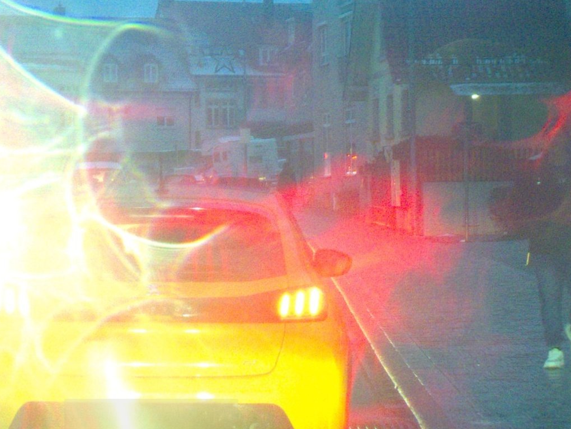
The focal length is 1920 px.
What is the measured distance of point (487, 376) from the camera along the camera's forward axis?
13.7 metres

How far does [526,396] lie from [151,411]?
212 inches

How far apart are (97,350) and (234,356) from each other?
0.55m

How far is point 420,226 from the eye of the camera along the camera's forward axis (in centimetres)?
4602

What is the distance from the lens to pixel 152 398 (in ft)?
25.1

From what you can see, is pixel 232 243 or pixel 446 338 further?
pixel 446 338

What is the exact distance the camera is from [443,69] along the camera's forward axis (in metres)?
52.9

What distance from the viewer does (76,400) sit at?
7612mm

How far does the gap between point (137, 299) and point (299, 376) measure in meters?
0.72

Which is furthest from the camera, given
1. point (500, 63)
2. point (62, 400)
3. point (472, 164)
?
point (500, 63)

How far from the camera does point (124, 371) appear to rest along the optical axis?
25.1 feet

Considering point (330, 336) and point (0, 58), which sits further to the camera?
point (0, 58)

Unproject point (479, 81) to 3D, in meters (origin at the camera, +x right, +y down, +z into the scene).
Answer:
(5.30, -3.62, 52.75)

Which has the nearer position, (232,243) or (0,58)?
(232,243)

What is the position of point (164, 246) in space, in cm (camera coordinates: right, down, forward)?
(-50, 13, 789)

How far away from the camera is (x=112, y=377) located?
7660 millimetres

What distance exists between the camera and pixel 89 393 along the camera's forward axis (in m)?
7.62

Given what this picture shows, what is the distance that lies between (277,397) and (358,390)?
36cm

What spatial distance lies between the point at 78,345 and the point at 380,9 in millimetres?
51754

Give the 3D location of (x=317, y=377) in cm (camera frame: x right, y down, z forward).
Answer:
(13, 65, 779)

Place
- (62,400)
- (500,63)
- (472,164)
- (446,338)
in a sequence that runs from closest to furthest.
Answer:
1. (62,400)
2. (446,338)
3. (472,164)
4. (500,63)

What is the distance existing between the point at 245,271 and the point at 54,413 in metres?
0.95

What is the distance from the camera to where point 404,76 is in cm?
5725
